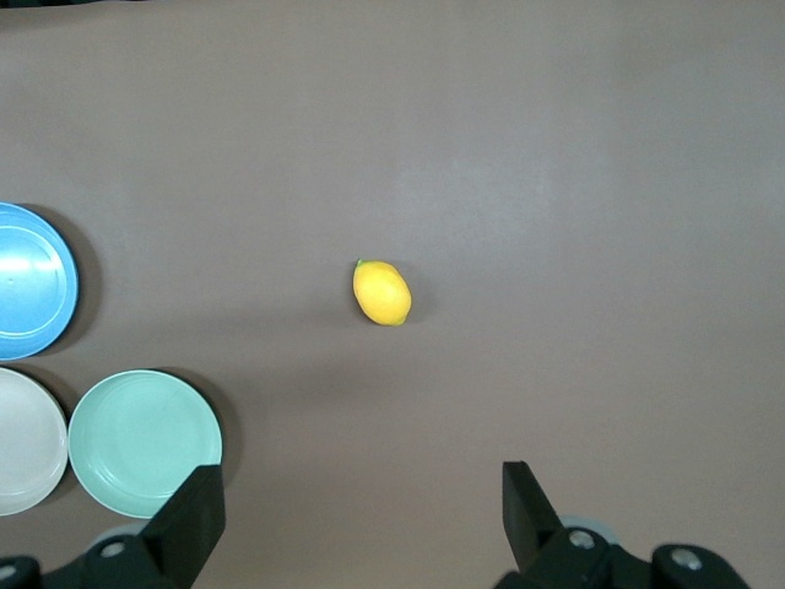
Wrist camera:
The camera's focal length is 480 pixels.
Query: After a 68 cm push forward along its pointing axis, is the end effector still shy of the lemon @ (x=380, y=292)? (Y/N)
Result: N
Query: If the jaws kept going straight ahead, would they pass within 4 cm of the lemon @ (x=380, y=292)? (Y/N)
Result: Y
